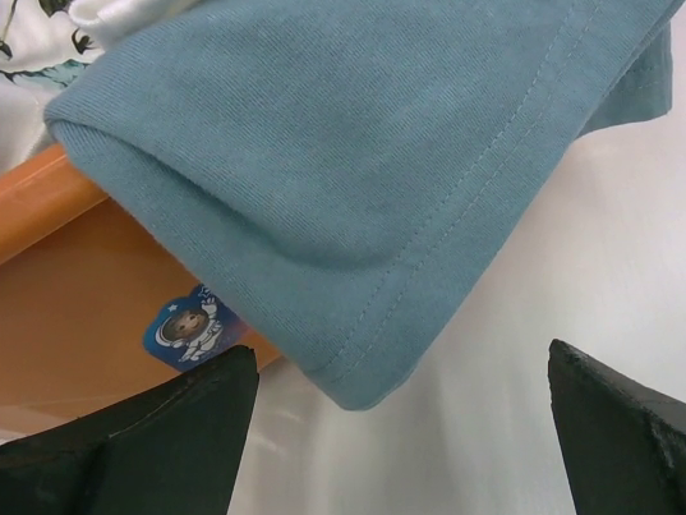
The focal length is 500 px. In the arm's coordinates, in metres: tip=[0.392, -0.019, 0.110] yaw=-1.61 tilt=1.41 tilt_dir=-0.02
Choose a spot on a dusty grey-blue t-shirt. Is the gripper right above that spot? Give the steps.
Dusty grey-blue t-shirt: pixel (363, 151)
Going straight down, the gripper lands at: (399, 356)
Error right in the image: about -0.001 m
Error up in the image: about 0.027 m
Image right, in the arm's axes = (cos(yaw), sin(yaw)) = (cos(-1.61), sin(-1.61)) = (-0.039, -0.999)
Image up, in the arm's axes = (-sin(yaw), cos(yaw)) = (0.999, -0.039)
Move = error right * image right + error up * image up = -0.001 * (-0.039, -0.999) + 0.027 * (0.999, -0.039) = (0.027, 0.000) m
Goal = tip + move = (0.392, -0.019) + (0.027, 0.000) = (0.419, -0.019) m
Length of the move = sqrt(0.027^2 + 0.000^2) = 0.027 m
Lined up (within 0.02 m)? 0.027 >= 0.02, so no
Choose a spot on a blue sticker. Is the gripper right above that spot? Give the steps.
Blue sticker: pixel (185, 329)
Going straight down, the gripper lands at: (399, 356)
Error right in the image: about -0.072 m
Error up in the image: about 0.013 m
Image right, in the arm's axes = (cos(yaw), sin(yaw)) = (cos(-1.61), sin(-1.61)) = (-0.039, -0.999)
Image up, in the arm's axes = (-sin(yaw), cos(yaw)) = (0.999, -0.039)
Move = error right * image right + error up * image up = -0.072 * (-0.039, -0.999) + 0.013 * (0.999, -0.039) = (0.016, 0.071) m
Goal = tip + move = (0.392, -0.019) + (0.016, 0.071) = (0.408, 0.052) m
Length of the move = sqrt(0.016^2 + 0.071^2) = 0.073 m
Lined up (within 0.02 m)? 0.073 >= 0.02, so no
